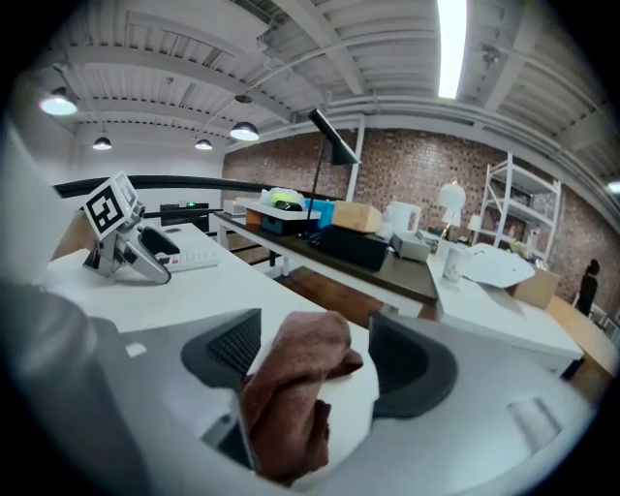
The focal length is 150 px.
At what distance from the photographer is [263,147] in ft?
12.066

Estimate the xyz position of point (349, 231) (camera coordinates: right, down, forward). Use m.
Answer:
(0.113, -0.033, 0.435)

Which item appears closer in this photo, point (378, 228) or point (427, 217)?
point (378, 228)

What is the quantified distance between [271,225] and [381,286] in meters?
0.460

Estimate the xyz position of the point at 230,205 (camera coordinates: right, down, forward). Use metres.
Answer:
(-0.518, -0.228, 0.838)

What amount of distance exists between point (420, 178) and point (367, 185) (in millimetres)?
865

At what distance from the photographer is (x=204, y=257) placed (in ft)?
0.861

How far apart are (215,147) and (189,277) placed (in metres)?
6.833

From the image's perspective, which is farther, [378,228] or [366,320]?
[366,320]

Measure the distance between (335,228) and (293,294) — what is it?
0.926 ft

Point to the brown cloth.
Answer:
(290, 387)

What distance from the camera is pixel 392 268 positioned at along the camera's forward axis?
0.404 meters

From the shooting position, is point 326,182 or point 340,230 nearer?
point 340,230

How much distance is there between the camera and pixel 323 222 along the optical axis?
2.503 feet

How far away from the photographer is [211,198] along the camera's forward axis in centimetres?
526.3

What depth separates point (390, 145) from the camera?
77.44 inches

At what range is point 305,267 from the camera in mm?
1950

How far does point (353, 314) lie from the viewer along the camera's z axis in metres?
1.219
